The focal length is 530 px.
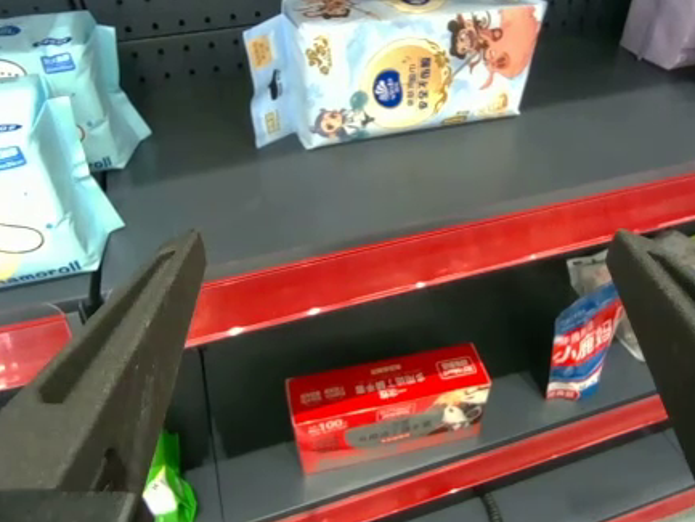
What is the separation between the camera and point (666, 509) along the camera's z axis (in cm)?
103.2

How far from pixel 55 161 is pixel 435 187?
260 mm

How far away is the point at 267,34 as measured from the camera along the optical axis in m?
0.412

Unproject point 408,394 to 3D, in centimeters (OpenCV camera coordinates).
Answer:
(7.3, 15.7, 61.9)

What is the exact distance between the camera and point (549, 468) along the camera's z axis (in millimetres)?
1042

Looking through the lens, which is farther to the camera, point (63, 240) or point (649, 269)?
point (63, 240)

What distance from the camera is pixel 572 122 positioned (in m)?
0.483

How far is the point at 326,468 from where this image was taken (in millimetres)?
673

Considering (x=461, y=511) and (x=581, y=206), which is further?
(x=461, y=511)

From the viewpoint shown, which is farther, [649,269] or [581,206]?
[581,206]

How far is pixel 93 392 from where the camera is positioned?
3.23 inches

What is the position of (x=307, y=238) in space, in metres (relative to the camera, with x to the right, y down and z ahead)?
(-0.028, -0.016, 0.374)

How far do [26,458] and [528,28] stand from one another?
1.531ft

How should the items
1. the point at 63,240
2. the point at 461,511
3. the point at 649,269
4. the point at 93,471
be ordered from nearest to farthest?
the point at 93,471 → the point at 649,269 → the point at 63,240 → the point at 461,511

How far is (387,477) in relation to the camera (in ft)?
2.194

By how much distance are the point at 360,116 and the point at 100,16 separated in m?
0.278

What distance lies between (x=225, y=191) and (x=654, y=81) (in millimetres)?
457

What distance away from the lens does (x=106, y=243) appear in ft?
1.260

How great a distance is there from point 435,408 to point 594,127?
0.360m

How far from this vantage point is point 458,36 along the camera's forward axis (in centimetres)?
42.5

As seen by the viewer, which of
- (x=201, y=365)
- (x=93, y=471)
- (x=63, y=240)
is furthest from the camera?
(x=201, y=365)

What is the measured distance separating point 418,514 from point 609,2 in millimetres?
894

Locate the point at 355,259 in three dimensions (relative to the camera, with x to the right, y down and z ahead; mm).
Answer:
(6, -1, 368)
